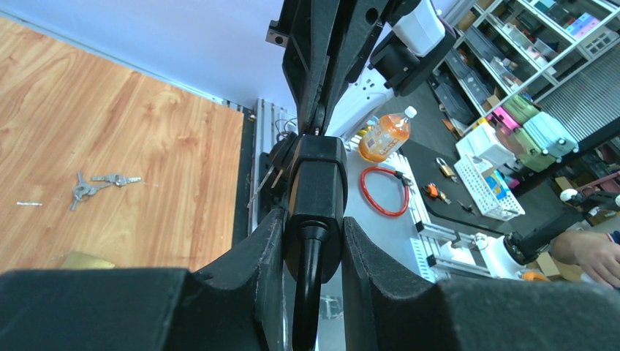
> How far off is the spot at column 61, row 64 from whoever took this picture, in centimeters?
60 cm
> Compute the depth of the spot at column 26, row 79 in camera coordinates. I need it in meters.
0.54 m
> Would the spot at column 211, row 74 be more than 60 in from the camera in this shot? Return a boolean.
false
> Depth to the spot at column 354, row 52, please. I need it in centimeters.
19 cm
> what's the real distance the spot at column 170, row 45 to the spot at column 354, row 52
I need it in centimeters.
72 cm
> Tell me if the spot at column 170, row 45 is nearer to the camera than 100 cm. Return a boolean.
true
